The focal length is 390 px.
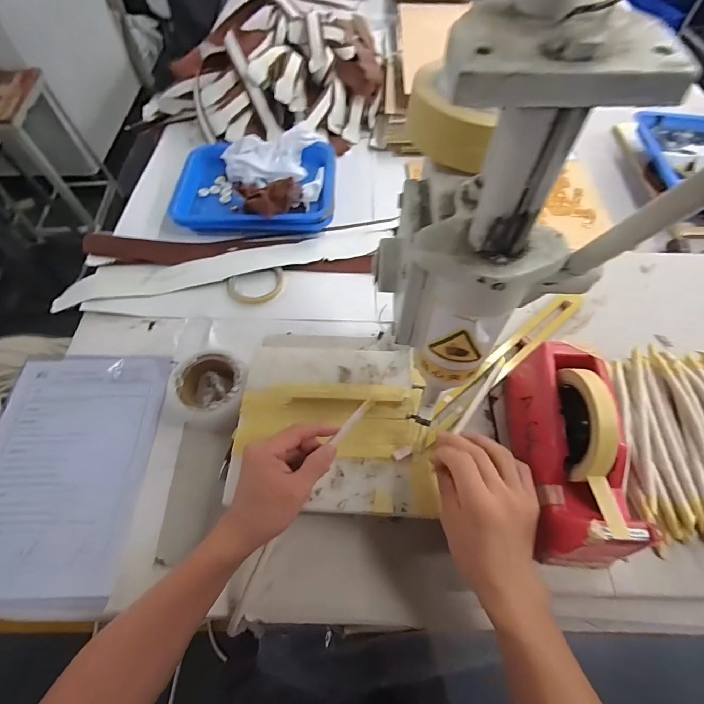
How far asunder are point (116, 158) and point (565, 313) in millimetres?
1876

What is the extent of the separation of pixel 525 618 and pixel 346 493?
18.8 cm

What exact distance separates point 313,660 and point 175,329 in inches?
18.84

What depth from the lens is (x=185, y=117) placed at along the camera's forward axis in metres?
0.814

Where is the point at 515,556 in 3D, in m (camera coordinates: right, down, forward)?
(0.136, 0.171, 0.328)

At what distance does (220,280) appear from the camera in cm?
63.3

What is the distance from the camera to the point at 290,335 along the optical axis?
1.931 feet

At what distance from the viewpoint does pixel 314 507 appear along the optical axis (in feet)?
1.338

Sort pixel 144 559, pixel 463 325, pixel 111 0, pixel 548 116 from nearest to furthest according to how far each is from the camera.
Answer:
pixel 548 116
pixel 463 325
pixel 144 559
pixel 111 0

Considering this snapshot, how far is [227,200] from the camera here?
0.710 m

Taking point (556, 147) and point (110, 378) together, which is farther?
point (110, 378)

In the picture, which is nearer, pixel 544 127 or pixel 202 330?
pixel 544 127

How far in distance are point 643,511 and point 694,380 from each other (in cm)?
16.0

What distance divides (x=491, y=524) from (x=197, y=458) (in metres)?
0.355

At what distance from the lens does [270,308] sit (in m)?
0.613

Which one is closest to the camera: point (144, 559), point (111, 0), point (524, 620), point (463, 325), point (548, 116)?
point (548, 116)

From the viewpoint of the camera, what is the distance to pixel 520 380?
446mm

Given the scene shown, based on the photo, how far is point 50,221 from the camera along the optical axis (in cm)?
148.5

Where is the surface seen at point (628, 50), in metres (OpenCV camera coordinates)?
(0.103, -0.113, 0.152)

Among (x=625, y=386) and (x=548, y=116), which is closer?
(x=548, y=116)

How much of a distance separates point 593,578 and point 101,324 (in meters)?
0.692

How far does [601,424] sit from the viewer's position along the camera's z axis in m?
0.330

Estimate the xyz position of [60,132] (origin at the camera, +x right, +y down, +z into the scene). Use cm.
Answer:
(-108.8, -81.9, 144.5)
